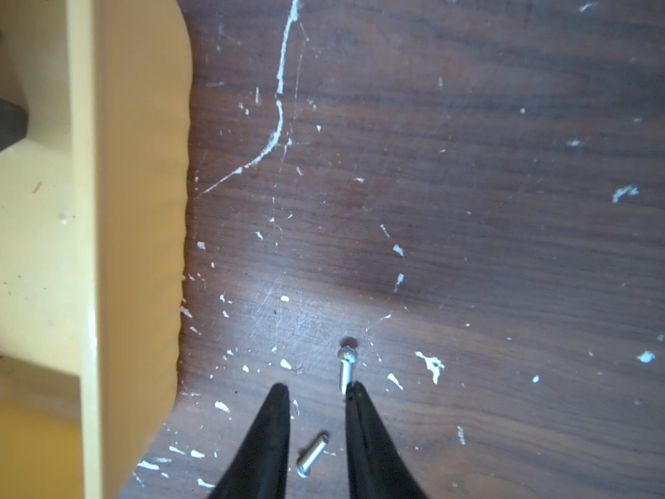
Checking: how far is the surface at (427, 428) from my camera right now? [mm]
Roughly 152 mm.
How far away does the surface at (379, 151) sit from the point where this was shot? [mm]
Roughly 124 mm.
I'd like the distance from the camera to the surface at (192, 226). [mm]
Roughly 134 mm.
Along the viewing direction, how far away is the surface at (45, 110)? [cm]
Roughly 12.4 cm.
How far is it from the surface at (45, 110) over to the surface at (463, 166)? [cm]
Roughly 19.7 cm.
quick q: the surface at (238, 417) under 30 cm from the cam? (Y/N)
Y.
